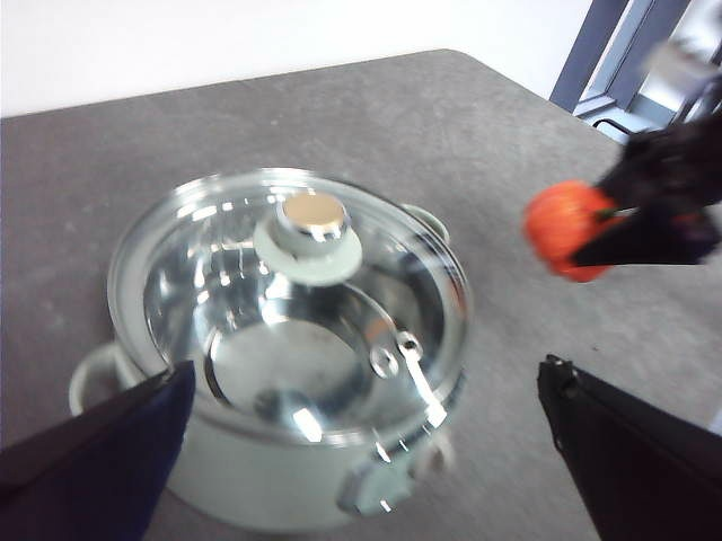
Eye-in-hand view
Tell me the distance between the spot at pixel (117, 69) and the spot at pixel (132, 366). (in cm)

57.7 cm.

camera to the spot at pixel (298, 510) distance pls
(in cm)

32.7 cm.

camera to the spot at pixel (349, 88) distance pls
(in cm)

90.1 cm.

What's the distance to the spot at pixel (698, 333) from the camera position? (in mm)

600 mm.

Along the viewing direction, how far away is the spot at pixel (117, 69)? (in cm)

71.4 cm.

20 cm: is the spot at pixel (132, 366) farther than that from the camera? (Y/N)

Y.

